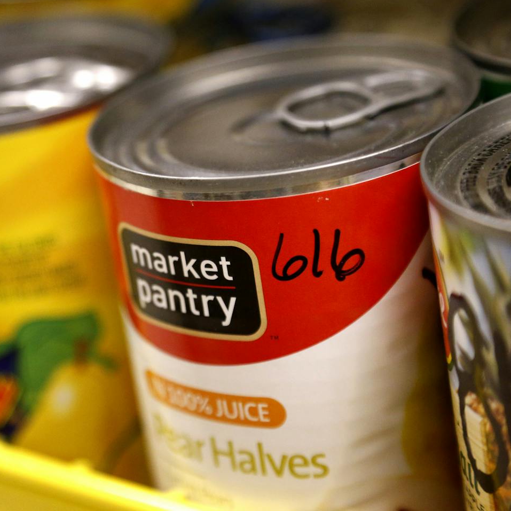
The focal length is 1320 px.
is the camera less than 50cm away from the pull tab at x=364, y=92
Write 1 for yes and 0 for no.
1
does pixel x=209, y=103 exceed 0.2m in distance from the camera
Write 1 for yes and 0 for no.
1
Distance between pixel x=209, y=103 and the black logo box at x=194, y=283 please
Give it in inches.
2.3in.
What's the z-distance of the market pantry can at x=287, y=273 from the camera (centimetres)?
23.8cm.
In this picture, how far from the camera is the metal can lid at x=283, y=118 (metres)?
0.266m.
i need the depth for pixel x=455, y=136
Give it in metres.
0.238m.
